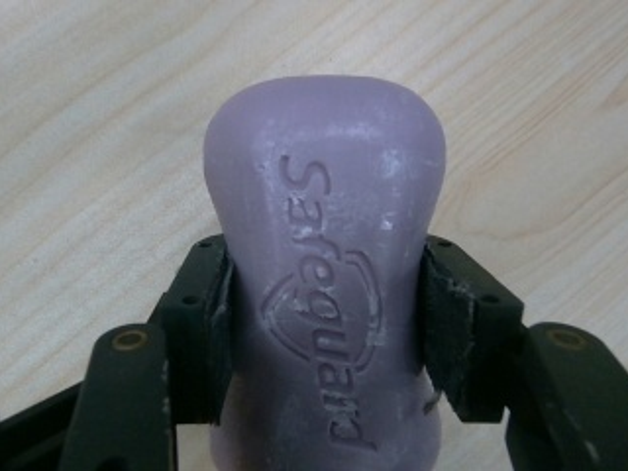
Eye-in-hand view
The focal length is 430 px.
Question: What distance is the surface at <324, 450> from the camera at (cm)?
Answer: 8.1 centimeters

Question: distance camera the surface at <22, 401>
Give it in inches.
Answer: 4.6 inches

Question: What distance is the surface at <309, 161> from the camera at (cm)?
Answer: 7.8 centimeters

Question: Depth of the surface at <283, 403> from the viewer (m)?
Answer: 0.082 meters

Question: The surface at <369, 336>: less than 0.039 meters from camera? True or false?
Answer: false

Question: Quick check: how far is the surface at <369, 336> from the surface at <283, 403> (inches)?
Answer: 0.8 inches

